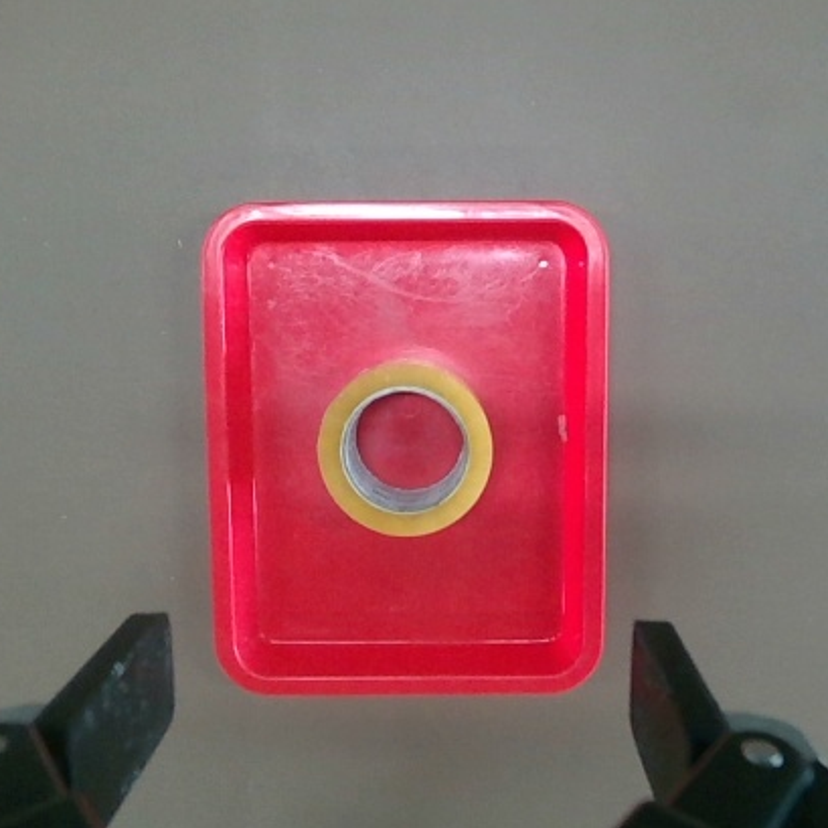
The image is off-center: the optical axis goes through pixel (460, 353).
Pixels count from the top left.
**pos of the tape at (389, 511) relative to cam, x right, y down, z forward, in millimeters**
[-46, 101, 504]

